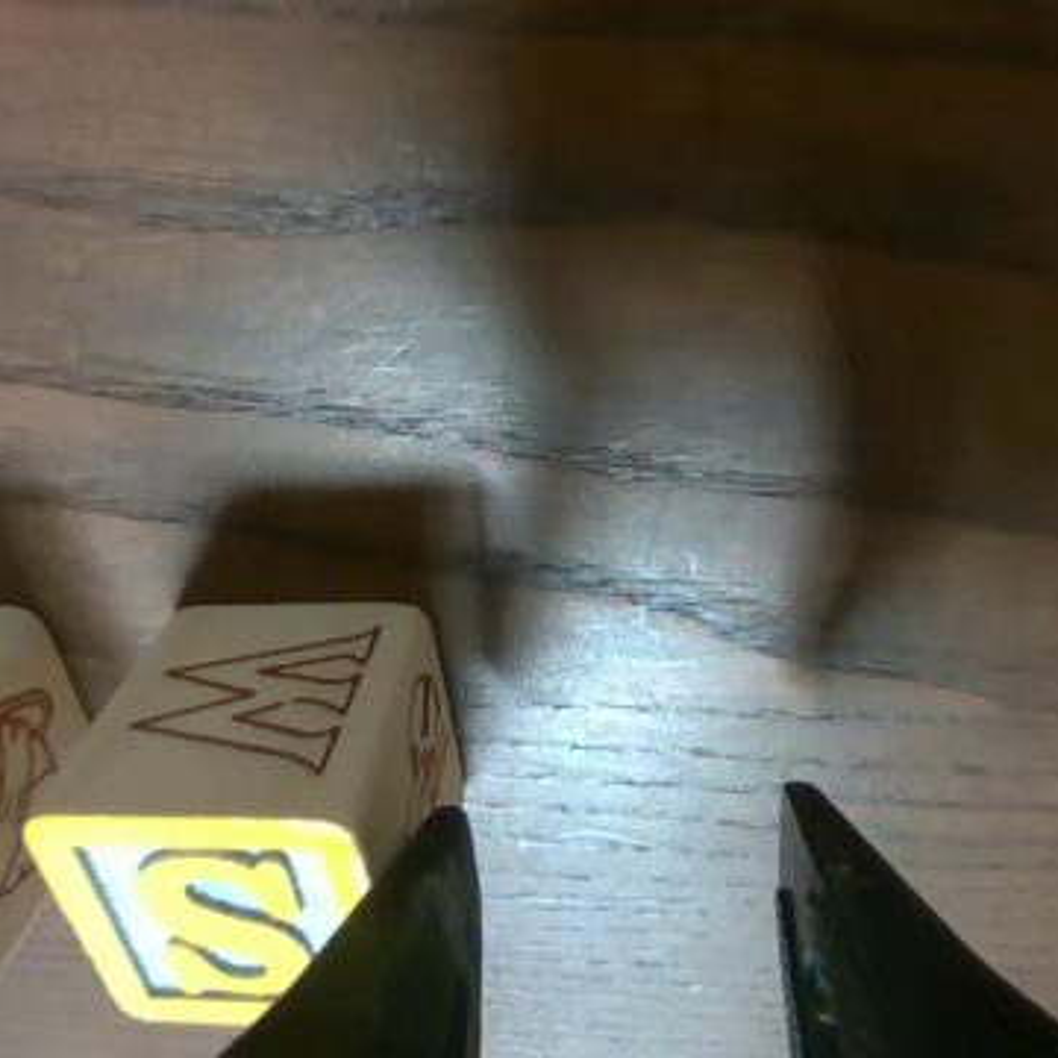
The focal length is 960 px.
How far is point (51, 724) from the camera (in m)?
0.108
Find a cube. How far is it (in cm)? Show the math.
Location: (265, 765)
Endpoints: (90, 954), (406, 610)
Span in the image = √((406 − 90)² + (954 − 610)²) = 467 px
Physical span ≈ 4.5 cm
Distance = focal length × physical span ÷ span in the image = 960 × 4.5 ÷ 467 = 9.3 cm
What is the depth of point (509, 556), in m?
0.099
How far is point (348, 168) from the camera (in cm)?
8.0
